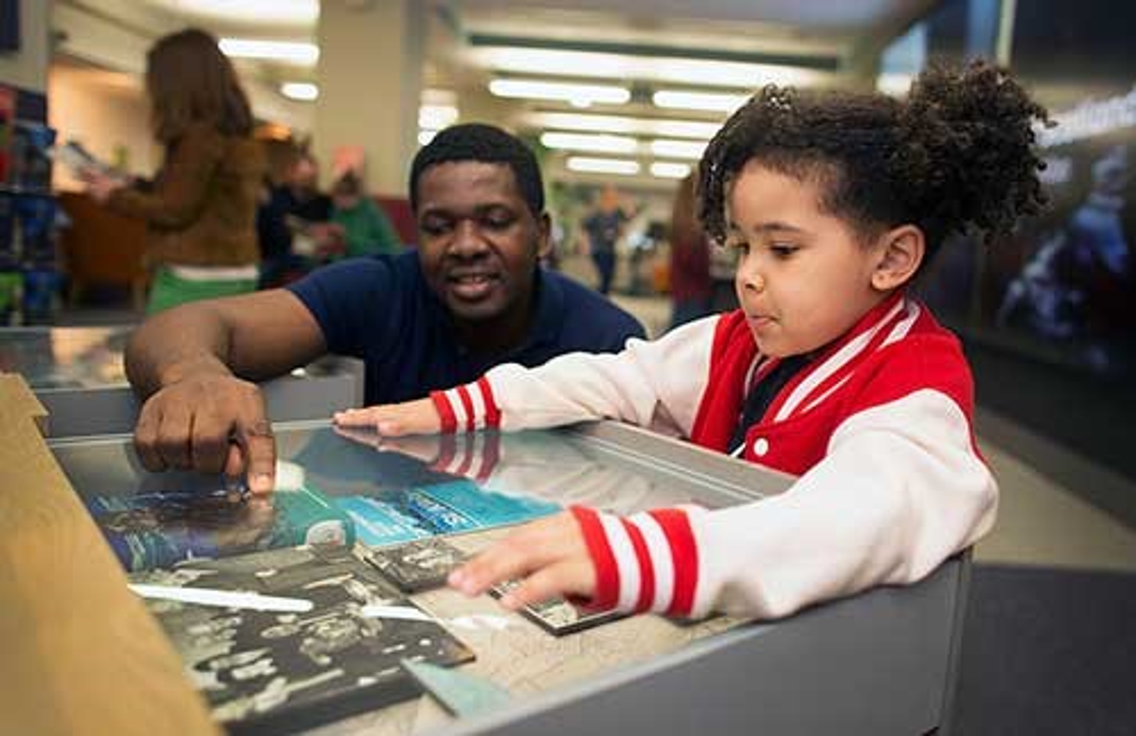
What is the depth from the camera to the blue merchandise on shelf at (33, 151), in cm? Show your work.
Edges: (33, 121), (27, 191)
Physical size across the view: about 22.0 cm
Size in the image = sqrt((33 - 27)^2 + (191 - 121)^2) = 70 px
Focal length: about 920 px
Distance = focal length * physical size / size in the image = 920 * 22.0 / 70 = 289.1 cm
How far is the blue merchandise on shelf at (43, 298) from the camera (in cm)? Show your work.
Edges: (42, 267), (42, 323)
Physical size across the view: about 17.8 cm
Size in the image = 323 - 267 = 56 px
Distance = focal length * physical size / size in the image = 920 * 17.8 / 56 = 292.4 cm
